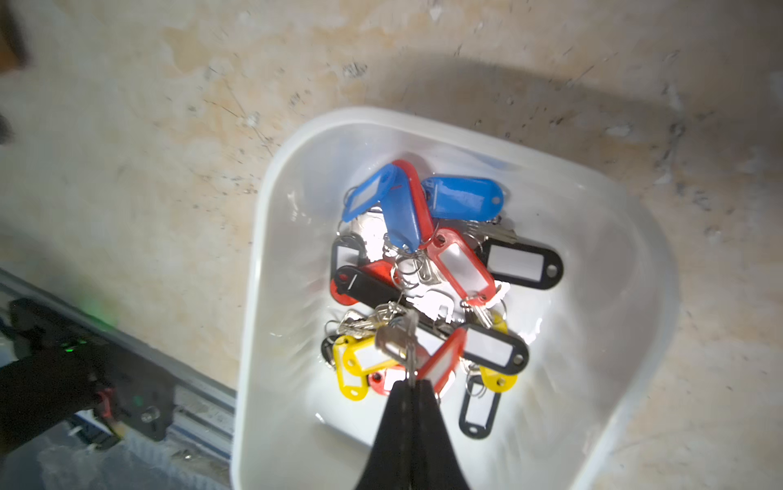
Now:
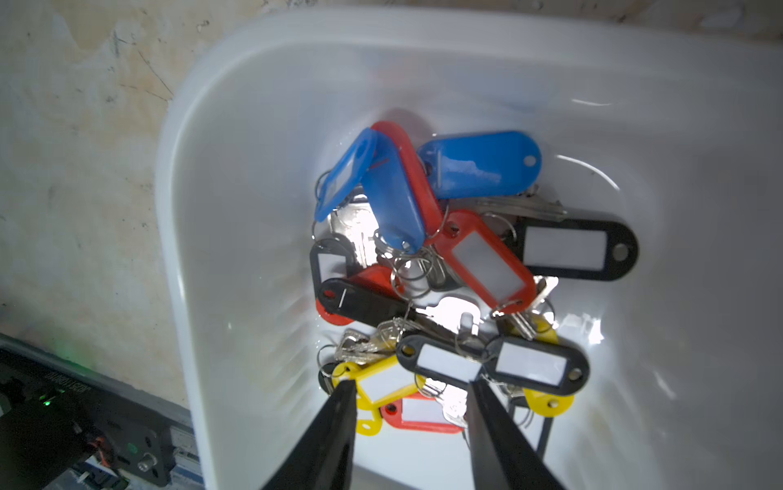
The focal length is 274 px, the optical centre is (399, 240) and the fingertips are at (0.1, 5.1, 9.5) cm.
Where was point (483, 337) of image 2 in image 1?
[454, 324]
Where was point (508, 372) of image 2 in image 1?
[471, 353]
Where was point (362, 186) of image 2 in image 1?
[380, 201]
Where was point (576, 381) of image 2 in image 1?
[518, 365]
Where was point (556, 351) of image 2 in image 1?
[505, 340]
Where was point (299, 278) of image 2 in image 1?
[320, 263]
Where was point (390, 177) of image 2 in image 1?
[400, 197]
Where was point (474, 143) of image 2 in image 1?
[461, 183]
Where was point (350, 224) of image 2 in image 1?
[365, 227]
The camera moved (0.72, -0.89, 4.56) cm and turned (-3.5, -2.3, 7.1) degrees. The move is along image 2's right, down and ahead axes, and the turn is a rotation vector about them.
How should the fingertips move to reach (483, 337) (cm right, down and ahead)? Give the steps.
Same point in image 1: (454, 324)
Lens distortion: small
With the camera's turn undone = (454, 324) rotated by (3.5, 2.3, -7.1) degrees = (473, 299)
Shift in y = 299 - 337 = -38 px
Pixels from centre = 299 - 240 = 59 px
Depth = (focal length * move down - pixels from centre * move ahead) / shift = (274 * (-0.89) - 59 * 4.56) / (-38) = (-243.86 - 269.04) / (-38) = -512.9 / (-38) = 13.5 cm
Right of the camera ≈ 4.1 cm
Down from the camera ≈ 4.5 cm
Offset = (right, down, depth) - fingertips = (4.1, 4.5, 13.5) - (0.1, 5.1, 9.5) = (4.0, -0.6, 4.0) cm
Between the fingers? no
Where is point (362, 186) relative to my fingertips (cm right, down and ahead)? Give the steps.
Same point in image 1: (380, 201)
Lens distortion: small
With the camera's turn undone = (380, 201) rotated by (3.5, 2.3, -7.1) degrees = (385, 186)
Shift in x = 385 - 362 = 23 px
Pixels from centre = 385 - 399 = -14 px
Depth = (focal length * move right - pixels from centre * move ahead) / shift = (274 * 0.72 - (-14) * 4.56) / 23 = (197.28 - (-63.84)) / 23 = 261.12 / 23 = 11.4 cm
Right of the camera = (x - centre x) * depth / focal length = (362 - 399) * 11.4 / 274 = -1.5 cm
Down from the camera = (y - centre y) * depth / focal length = (186 - 240) * 11.4 / 274 = -2.2 cm
Offset = (right, down, depth) - fingertips = (-1.5, -2.2, 11.4) - (0.1, 5.1, 9.5) = (-1.6, -7.3, 1.9) cm
Between the fingers? no
